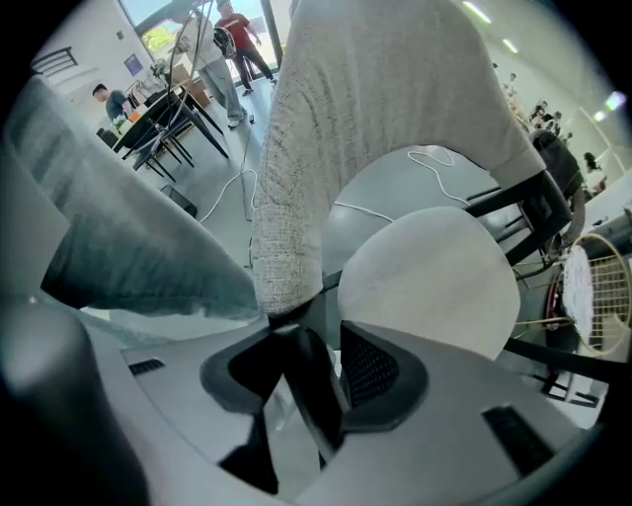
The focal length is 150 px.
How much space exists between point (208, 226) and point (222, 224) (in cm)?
12.1

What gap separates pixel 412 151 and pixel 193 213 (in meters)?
1.688

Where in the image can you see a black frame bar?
[309,379]

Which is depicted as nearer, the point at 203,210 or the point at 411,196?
the point at 411,196

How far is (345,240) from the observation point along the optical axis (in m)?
0.741

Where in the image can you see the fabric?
(287, 198)

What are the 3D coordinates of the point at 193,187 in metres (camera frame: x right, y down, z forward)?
(-1.088, -0.536, 1.018)

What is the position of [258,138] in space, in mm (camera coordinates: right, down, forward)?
(-534, -986, 1105)

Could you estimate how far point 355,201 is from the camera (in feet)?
2.636

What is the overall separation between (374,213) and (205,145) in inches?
75.43

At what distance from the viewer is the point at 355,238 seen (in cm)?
73.7

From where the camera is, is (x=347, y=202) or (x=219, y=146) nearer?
(x=347, y=202)

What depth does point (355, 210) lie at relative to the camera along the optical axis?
2.585 ft

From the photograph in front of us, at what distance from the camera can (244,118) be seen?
1328mm

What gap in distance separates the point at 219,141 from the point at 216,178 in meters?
0.651

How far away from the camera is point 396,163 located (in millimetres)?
855

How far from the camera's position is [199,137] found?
137.1 cm

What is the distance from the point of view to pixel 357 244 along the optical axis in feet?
2.380
